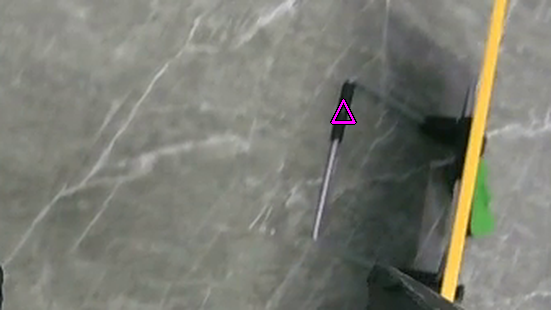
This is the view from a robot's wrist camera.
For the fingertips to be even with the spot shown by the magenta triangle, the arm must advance 33.0 cm.
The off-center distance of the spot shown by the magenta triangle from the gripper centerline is 11.8 cm to the right.
